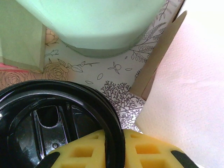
Next, the distance between the pale-green holder near (101, 24) and the round black lid near (53, 119).
A. 76 mm
B. 42 mm
=> A
Next, the distance between pixel (210, 55) and pixel (172, 65).
=> 28 mm
Next, the distance between pixel (14, 97) and pixel (27, 76).
A. 65 mm
B. 249 mm
C. 127 mm
D. 488 mm
=> A
